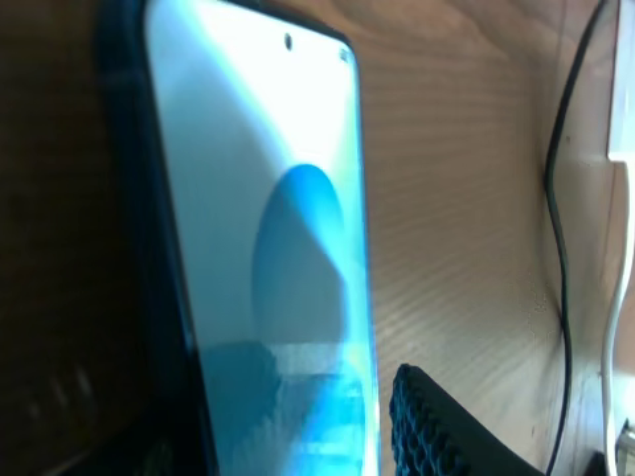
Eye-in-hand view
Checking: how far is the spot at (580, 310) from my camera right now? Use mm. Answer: 352 millimeters
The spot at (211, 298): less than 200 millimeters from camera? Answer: yep
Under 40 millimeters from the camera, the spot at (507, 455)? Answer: nope
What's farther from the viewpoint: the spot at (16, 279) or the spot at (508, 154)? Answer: the spot at (508, 154)
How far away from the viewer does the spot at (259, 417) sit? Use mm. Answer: 88 millimeters
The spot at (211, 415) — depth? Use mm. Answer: 79 millimeters
